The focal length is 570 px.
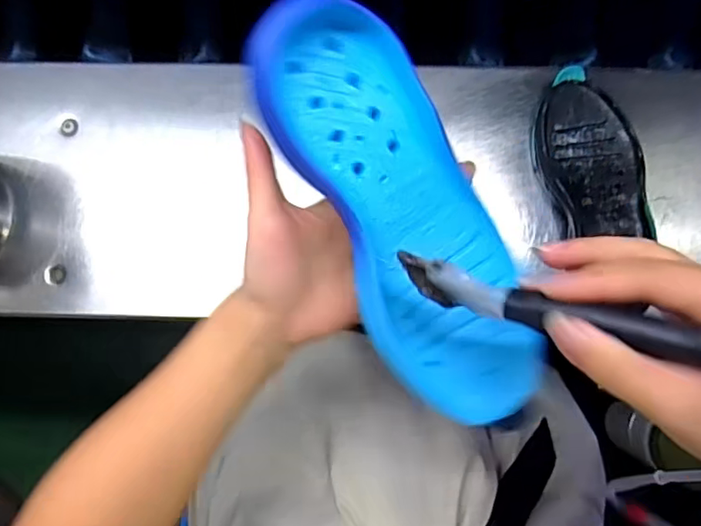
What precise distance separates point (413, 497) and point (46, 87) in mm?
485

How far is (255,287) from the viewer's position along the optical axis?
31.2 cm

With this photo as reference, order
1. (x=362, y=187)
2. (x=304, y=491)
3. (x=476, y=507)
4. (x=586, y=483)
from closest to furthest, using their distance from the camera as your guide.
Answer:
(x=362, y=187)
(x=476, y=507)
(x=304, y=491)
(x=586, y=483)

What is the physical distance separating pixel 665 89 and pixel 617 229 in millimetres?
151

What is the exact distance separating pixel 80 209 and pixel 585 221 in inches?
17.79

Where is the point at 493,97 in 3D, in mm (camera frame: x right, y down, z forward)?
(131, -151, 529)

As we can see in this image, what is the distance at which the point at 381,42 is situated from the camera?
274 mm

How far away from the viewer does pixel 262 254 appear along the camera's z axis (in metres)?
0.308

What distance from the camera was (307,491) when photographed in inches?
16.13

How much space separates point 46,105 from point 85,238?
129 millimetres

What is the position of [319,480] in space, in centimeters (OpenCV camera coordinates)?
(-2.3, 16.2, 41.3)

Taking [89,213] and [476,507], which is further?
[89,213]

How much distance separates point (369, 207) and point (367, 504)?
19.7cm

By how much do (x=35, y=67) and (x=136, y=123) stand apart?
11.0 centimetres

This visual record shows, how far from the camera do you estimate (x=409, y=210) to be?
30.1cm

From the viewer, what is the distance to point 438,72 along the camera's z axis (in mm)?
532

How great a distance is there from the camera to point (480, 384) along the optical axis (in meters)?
0.309

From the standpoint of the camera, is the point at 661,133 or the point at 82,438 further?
the point at 661,133

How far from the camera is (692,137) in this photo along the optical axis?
0.518 metres

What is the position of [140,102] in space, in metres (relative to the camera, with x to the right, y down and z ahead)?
(-0.191, -0.145, 0.531)

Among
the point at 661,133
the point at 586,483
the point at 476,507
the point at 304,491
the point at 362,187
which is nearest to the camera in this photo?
the point at 362,187

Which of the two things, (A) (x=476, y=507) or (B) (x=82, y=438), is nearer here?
(B) (x=82, y=438)

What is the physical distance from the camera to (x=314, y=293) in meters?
0.325
